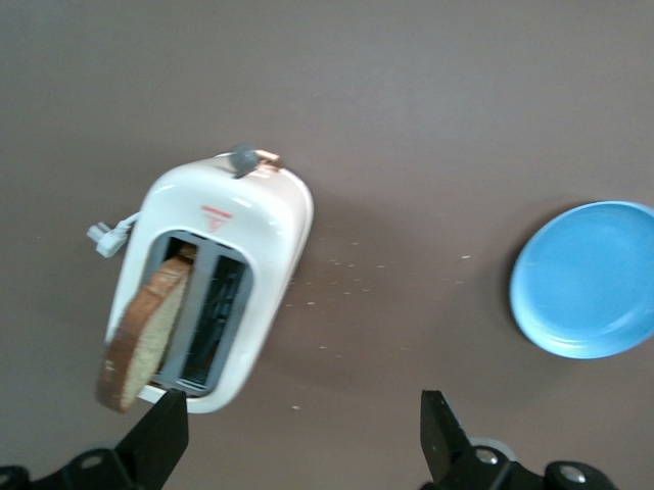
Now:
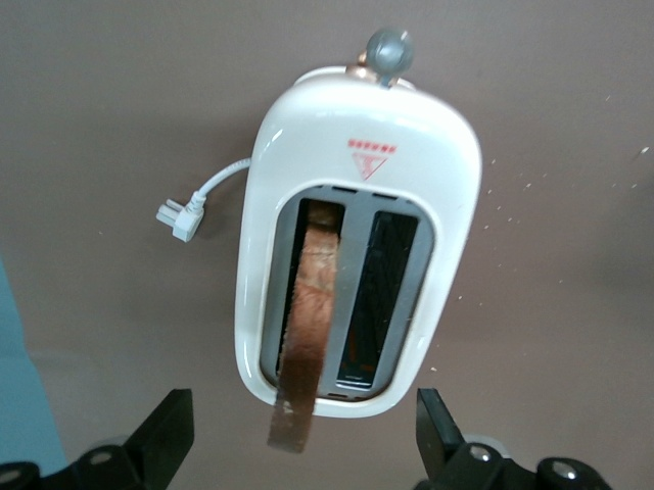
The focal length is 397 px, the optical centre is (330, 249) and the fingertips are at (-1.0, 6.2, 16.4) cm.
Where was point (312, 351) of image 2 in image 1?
[132, 328]
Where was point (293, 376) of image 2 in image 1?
[116, 343]
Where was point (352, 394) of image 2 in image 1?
[188, 391]
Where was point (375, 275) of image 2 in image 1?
[220, 302]
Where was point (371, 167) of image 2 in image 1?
[215, 225]
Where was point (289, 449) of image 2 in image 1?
[109, 403]
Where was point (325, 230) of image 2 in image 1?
[184, 261]
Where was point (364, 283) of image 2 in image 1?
[212, 307]
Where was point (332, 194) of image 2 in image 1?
[190, 238]
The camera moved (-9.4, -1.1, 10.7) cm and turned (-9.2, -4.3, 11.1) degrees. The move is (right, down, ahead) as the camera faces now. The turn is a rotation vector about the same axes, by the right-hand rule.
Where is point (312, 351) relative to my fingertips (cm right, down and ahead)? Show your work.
In image 1: (132, 328)
Lens distortion: small
Without the rotation = (132, 328) rotated by (9.2, 4.3, -11.1) degrees = (184, 294)
Disparity in x = 184 - 312 = -128 px
Pixels from centre = 184 - 330 = -146 px
Depth = (focal length * move right - pixels from centre * move ahead) / disparity = (397 * (-9.4) - (-146) * 10.7) / (-128) = (-3731.8 - (-1562.2)) / (-128) = -2169.6 / (-128) = 16.9 cm
Right of the camera = (x - centre x) * depth / focal length = (312 - 330) * 16.9 / 397 = -0.8 cm
Down from the camera = (y - centre y) * depth / focal length = (351 - 249) * 16.9 / 397 = 4.3 cm
Offset = (right, down, depth) - fingertips = (-0.8, 4.3, 16.9) - (-1.0, 6.2, 16.4) = (0.2, -1.9, 0.5) cm
Between the fingers? maybe
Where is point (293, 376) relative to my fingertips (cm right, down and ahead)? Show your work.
In image 1: (116, 343)
Lens distortion: small
Without the rotation = (116, 343) rotated by (9.2, 4.3, -11.1) degrees = (173, 310)
Disparity in x = 173 - 293 = -120 px
Pixels from centre = 173 - 330 = -157 px
Depth = (focal length * move right - pixels from centre * move ahead) / disparity = (397 * (-9.4) - (-157) * 10.7) / (-120) = (-3731.8 - (-1679.9)) / (-120) = -2051.9 / (-120) = 17.1 cm
Right of the camera = (x - centre x) * depth / focal length = (293 - 330) * 17.1 / 397 = -1.6 cm
Down from the camera = (y - centre y) * depth / focal length = (376 - 249) * 17.1 / 397 = 5.5 cm
Offset = (right, down, depth) - fingertips = (-1.6, 5.5, 17.1) - (-1.0, 6.2, 16.4) = (-0.6, -0.7, 0.7) cm
Between the fingers? maybe
